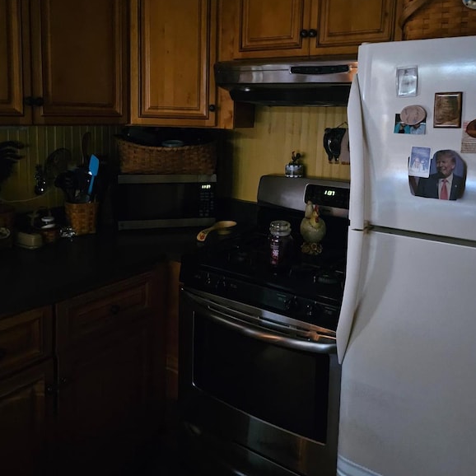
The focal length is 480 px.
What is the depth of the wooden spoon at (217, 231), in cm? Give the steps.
Edges: (196, 236), (237, 223)
Actual span parallel to the image plane ≈ 19.5 cm
Span in pixels = sqrt((237 - 196)^2 + (236 - 223)^2) = 43 px
Distance = focal length * actual span / span in pixels = 480 * 19.5 / 43 = 217.7 cm
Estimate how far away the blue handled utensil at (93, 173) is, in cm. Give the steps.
Edges: (94, 154), (89, 198)
Actual span parallel to the image plane ≈ 19.3 cm
Span in pixels = sqrt((94 - 89)^2 + (198 - 154)^2) = 44 px
Distance = focal length * actual span / span in pixels = 480 * 19.3 / 44 = 210.5 cm
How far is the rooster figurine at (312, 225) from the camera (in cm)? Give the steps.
Edges: (317, 206), (307, 254)
Actual span parallel to the image plane ≈ 20.2 cm
Span in pixels = sqrt((317 - 307)^2 + (254 - 206)^2) = 49 px
Distance = focal length * actual span / span in pixels = 480 * 20.2 / 49 = 197.9 cm
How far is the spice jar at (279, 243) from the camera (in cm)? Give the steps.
Edges: (277, 220), (278, 266)
Actual span parallel to the image plane ≈ 17.5 cm
Span in pixels = sqrt((278 - 277)^2 + (266 - 220)^2) = 46 px
Distance = focal length * actual span / span in pixels = 480 * 17.5 / 46 = 182.6 cm
